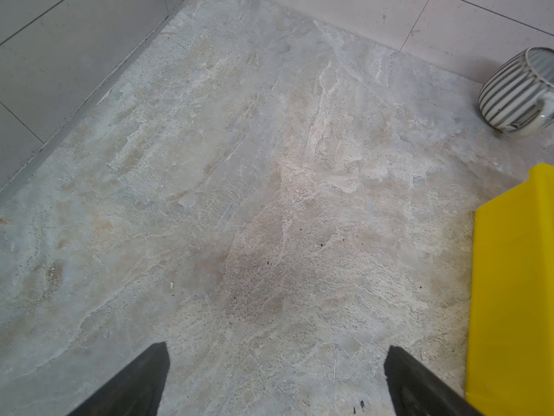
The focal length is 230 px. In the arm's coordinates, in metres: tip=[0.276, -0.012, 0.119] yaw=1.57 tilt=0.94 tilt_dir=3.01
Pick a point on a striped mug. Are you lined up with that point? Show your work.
Striped mug: pixel (536, 87)
Where the gripper would land if it went straight down: (261, 338)
Gap right in the picture ≈ 0.311 m
Gap up in the picture ≈ 0.245 m
Picture right, in the arm's axes = (cos(yaw), sin(yaw)) = (cos(1.57), sin(1.57)) = (0.001, 1.000)
Picture up, in the arm's axes = (-sin(yaw), cos(yaw)) = (-1.000, 0.001)
Move = gap right × picture right + gap up × picture up = 0.311 × (0.001, 1.000) + 0.245 × (-1.000, 0.001) = (-0.245, 0.311) m
Goal = tip + move = (0.276, -0.012) + (-0.245, 0.311) = (0.031, 0.299) m
Length of the move = √((-0.245)² + 0.311²) = 0.396 m
Lined up (within 0.02 m)? 0.396 ≥ 0.02, so no
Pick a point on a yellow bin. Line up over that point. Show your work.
Yellow bin: pixel (538, 369)
Where the gripper would land if it went straight down: (261, 338)
Gap right in the picture ≈ 0.180 m
Gap up in the picture ≈ -0.018 m
Picture right, in the arm's axes = (cos(yaw), sin(yaw)) = (cos(1.57), sin(1.57)) = (0.001, 1.000)
Picture up, in the arm's axes = (-sin(yaw), cos(yaw)) = (-1.000, 0.001)
Move = gap right × picture right + gap up × picture up = 0.180 × (0.001, 1.000) + (-0.018) × (-1.000, 0.001) = (0.018, 0.180) m
Goal = tip + move = (0.276, -0.012) + (0.018, 0.180) = (0.294, 0.168) m
Length of the move = √(0.018² + 0.180²) = 0.181 m
Already lined up (within 0.02 m)? 0.181 ≥ 0.02, so no
